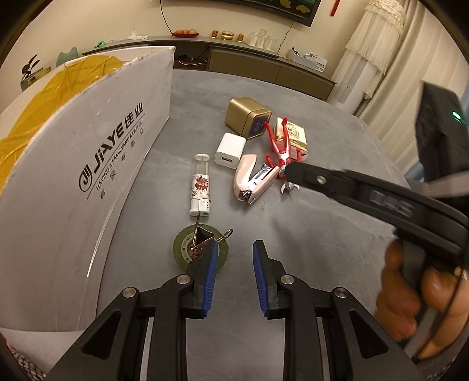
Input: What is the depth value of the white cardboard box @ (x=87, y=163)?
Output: approx. 3.5 inches
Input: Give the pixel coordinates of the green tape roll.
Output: (x=183, y=251)
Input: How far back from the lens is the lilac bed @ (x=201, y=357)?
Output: This photo doesn't show any lilac bed.
